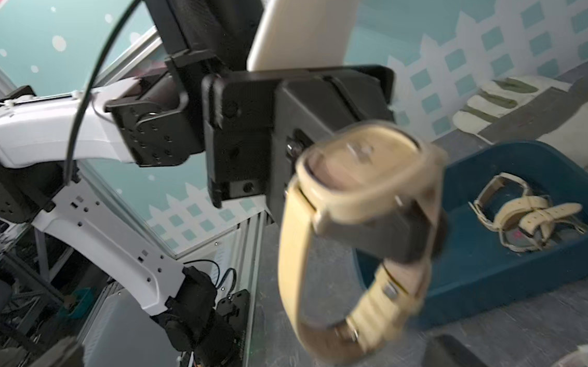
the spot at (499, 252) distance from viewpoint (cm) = 44
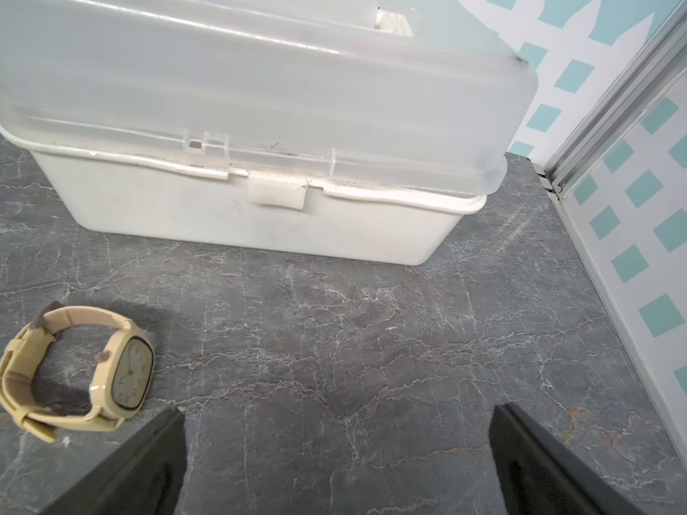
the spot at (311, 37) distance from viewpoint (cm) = 14
